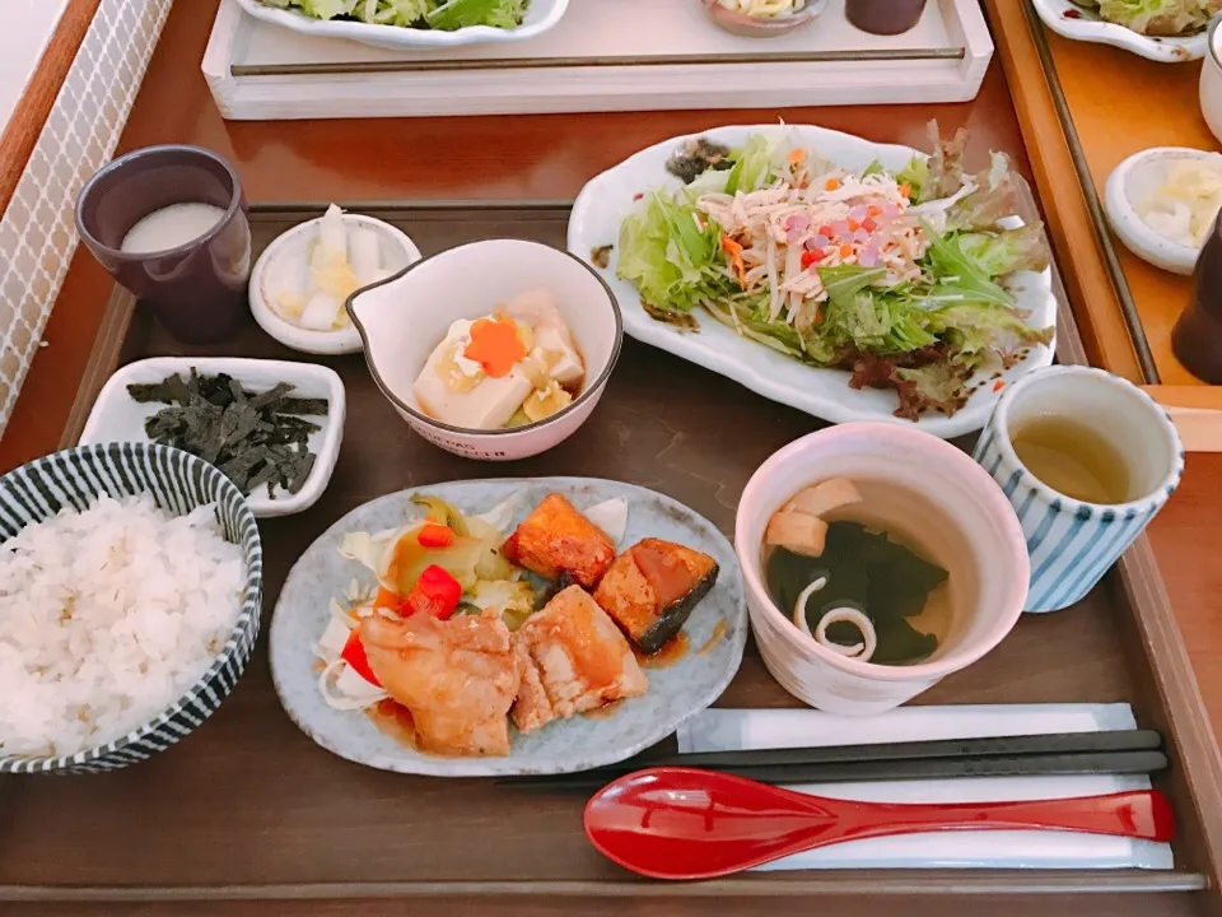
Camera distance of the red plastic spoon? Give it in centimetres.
About 36.1cm.

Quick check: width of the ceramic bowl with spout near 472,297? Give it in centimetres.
Looks like 9.6cm.

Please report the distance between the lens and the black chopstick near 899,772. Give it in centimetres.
That's 36.8cm.

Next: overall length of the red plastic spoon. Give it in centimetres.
I'd guess 17.3cm.

